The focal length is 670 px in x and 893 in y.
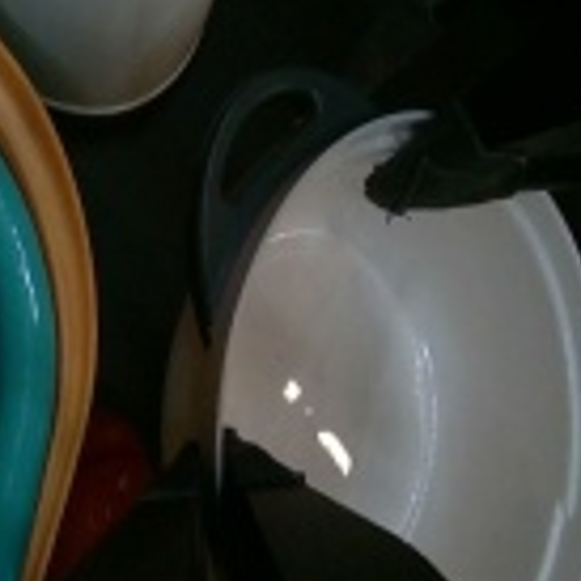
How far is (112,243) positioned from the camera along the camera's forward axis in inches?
10.19

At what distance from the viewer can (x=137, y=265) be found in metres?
0.26

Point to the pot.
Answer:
[443, 392]

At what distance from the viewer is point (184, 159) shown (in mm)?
280

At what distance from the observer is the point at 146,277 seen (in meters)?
0.26
